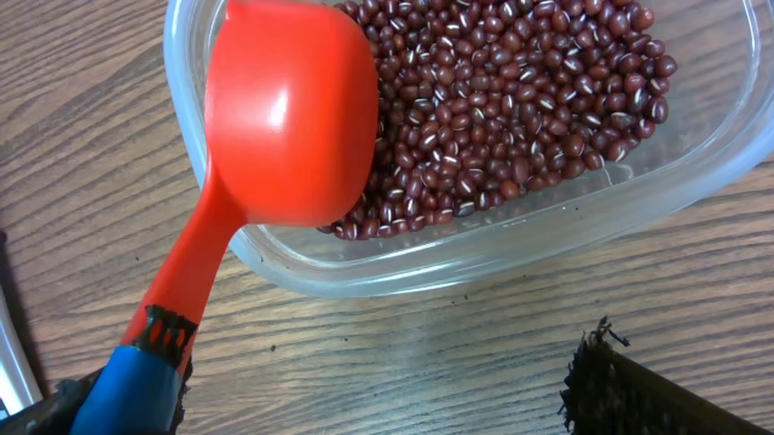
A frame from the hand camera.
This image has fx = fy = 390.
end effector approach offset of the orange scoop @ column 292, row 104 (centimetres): 3
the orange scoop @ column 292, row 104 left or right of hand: left
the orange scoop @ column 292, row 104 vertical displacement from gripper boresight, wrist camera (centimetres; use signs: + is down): -6
